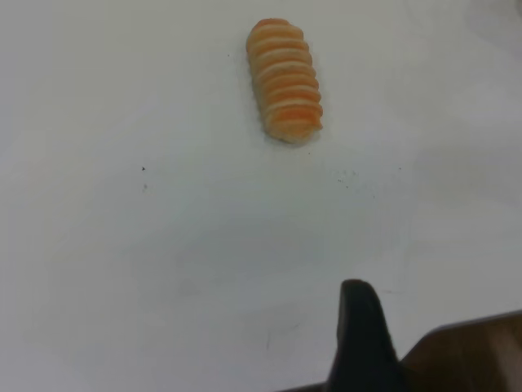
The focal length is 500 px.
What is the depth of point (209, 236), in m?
0.460
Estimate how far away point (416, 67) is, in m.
0.533
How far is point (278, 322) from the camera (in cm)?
42.2
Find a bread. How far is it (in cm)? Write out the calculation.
Position in the image: (285, 83)
Endpoints: (253, 88), (315, 72)
Size in pixels = √((315 - 253)² + (88 - 72)²) = 64 px
Actual size ≈ 6.4 cm
Depth = focal length × actual size / size in pixels = 500 × 6.4 / 64 = 50.0 cm
